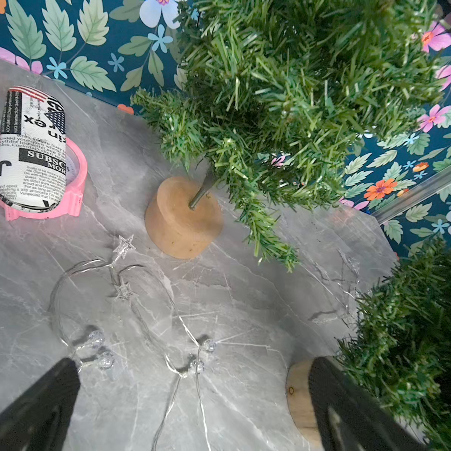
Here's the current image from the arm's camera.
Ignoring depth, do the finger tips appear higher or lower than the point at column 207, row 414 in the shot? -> higher
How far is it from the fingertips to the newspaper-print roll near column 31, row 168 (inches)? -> 9.7 inches
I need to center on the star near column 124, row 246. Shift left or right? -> left
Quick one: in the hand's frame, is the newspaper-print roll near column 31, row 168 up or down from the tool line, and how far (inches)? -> up: 1.0 inches
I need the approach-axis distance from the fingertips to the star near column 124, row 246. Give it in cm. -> 22.5 centimetres
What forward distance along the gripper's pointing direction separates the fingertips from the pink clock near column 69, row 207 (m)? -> 0.226 metres
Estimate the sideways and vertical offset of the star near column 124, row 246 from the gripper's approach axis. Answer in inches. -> left: 3.9 inches, down: 3.3 inches
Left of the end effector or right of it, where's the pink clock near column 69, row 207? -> left
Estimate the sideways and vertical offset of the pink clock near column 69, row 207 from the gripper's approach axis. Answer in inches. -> left: 6.3 inches, down: 1.3 inches
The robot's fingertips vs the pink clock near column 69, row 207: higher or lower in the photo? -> lower
